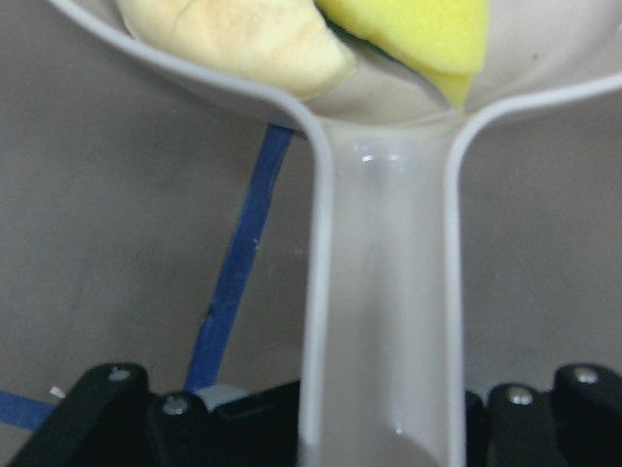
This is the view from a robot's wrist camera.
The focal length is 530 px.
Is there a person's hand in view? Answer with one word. No
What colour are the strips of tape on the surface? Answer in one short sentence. The strips of tape are blue.
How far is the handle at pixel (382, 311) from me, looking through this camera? Roughly 12.7 cm from the viewpoint.
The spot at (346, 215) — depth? Roughly 13.3 cm from the viewpoint.
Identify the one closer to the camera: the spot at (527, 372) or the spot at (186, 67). The spot at (186, 67) is in front.
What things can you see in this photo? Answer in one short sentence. A scoop or ladle with a handle holding two pieces that look like food, strips of tape on a flat surface, and parts of a gripper.
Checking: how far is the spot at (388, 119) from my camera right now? About 19.1 cm.
